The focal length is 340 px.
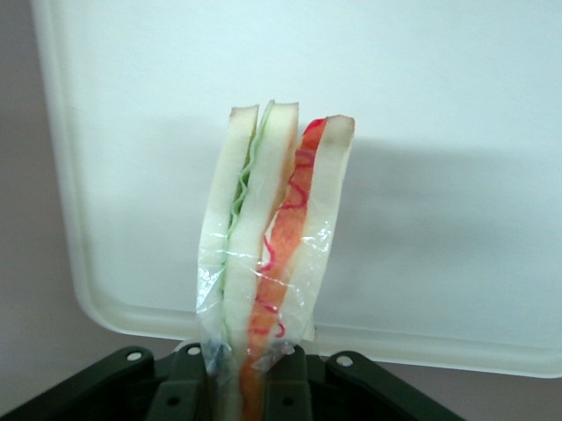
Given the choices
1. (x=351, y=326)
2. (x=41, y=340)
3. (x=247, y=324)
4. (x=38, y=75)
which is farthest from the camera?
(x=41, y=340)

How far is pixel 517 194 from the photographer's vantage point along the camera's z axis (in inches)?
8.39

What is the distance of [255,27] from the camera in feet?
0.621

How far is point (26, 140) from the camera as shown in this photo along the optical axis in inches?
8.72

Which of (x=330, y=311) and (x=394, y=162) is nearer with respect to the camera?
(x=394, y=162)

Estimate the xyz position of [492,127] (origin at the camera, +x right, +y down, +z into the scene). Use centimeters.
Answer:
(12.4, -5.2, 20.0)

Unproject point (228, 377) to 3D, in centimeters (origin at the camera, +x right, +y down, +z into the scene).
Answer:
(-1.7, 5.0, 10.4)

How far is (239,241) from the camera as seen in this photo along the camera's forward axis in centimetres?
10.6

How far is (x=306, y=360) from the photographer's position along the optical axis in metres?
0.123

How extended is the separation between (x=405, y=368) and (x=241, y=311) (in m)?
0.214

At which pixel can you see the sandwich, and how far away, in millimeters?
(269, 262), 104 millimeters

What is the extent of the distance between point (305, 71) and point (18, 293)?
27.1 cm

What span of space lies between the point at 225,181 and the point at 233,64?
0.376ft

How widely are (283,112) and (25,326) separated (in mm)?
292

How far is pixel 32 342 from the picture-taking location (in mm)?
281

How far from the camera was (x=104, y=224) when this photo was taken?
238 mm

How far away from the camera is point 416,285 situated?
240mm

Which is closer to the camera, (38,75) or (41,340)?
(38,75)
